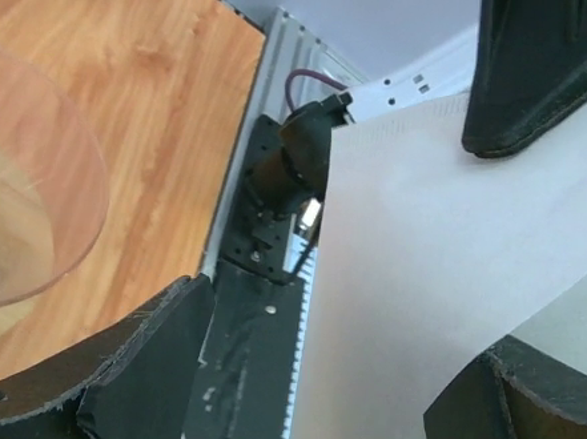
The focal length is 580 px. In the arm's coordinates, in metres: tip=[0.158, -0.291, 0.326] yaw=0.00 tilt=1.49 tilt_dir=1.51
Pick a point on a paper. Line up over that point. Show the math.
Paper: pixel (462, 246)
Where the gripper would land: (304, 285)
Offset right in the image ≈ 0.013 m
Offset up in the image ≈ -0.002 m
Image right, in the arm's axes = (cos(yaw), sin(yaw)) = (cos(0.00), sin(0.00)) = (1.000, 0.000)
Image up, in the arm's axes = (-sin(yaw), cos(yaw)) = (0.000, 1.000)
Move = offset right * image right + offset up * image up = 0.013 * (1.000, 0.000) + (-0.002) * (0.000, 1.000) = (0.013, -0.002) m
Goal = tip + move = (0.158, -0.291) + (0.013, -0.002) = (0.171, -0.293) m
Length of the move = sqrt(0.013^2 + (-0.002)^2) = 0.013 m
Lined up already (within 0.02 m)? 0.013 < 0.02, so yes
